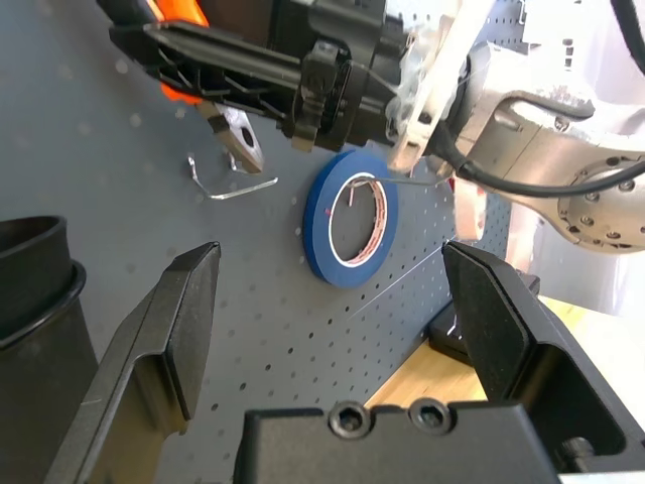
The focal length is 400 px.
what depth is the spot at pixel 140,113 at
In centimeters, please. Looks like 21.0 centimeters.
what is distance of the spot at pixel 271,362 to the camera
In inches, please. 12.2 inches or so.
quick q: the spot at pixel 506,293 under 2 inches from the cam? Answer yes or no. No
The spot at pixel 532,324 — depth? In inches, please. Roughly 3.4 inches from the viewpoint.
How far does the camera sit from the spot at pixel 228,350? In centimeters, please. Maybe 28.1 centimeters.
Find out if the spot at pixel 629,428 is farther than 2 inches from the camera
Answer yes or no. Yes
